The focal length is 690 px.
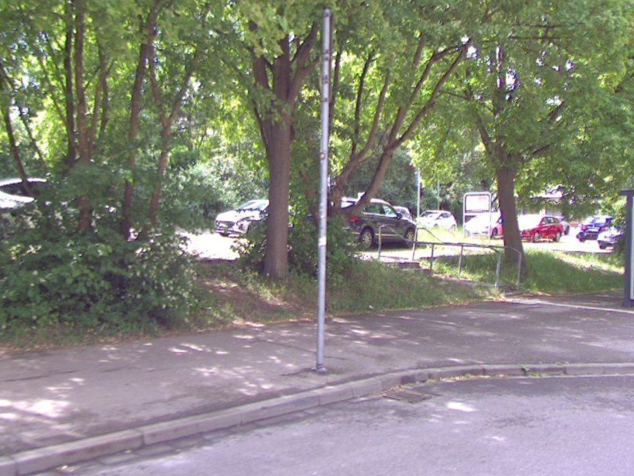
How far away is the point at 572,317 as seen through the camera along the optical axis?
1209 cm

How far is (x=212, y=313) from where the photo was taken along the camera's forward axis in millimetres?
9952

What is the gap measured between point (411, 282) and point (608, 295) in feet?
16.0

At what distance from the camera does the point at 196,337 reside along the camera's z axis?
331 inches

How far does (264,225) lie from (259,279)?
133 centimetres

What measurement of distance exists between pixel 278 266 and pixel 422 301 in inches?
117

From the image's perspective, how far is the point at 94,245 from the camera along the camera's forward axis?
326 inches

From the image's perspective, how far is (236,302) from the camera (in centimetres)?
1077

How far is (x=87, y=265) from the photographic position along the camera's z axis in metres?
8.88

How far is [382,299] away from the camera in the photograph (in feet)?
41.2

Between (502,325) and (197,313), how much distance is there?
14.9ft

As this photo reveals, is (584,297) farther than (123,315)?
Yes

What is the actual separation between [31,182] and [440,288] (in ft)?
28.5

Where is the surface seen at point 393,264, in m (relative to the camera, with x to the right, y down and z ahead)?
(1.77, 0.61, 16.84)

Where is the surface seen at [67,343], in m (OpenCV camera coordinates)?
(-2.84, 1.16, 7.50)

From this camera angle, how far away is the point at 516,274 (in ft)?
60.9

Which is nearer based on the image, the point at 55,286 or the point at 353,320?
the point at 55,286

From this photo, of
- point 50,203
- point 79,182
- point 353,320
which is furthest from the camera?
point 353,320

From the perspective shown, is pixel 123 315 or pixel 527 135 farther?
pixel 527 135

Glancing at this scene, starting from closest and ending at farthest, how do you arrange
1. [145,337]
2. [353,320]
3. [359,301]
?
[145,337] < [353,320] < [359,301]

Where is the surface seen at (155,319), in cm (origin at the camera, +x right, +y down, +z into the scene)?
(-213, 104, 885)

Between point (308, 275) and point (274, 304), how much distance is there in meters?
1.65

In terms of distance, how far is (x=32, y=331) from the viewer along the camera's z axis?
7.77 meters
